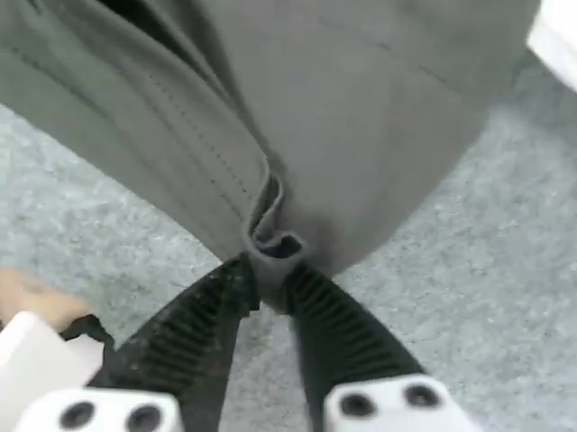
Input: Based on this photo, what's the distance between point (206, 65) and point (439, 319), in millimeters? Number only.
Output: 144
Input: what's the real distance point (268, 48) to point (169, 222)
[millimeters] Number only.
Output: 71
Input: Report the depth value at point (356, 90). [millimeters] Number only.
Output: 138
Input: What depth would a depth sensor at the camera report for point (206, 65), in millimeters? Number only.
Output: 129
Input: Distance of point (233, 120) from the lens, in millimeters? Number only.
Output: 135
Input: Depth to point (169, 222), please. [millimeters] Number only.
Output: 152
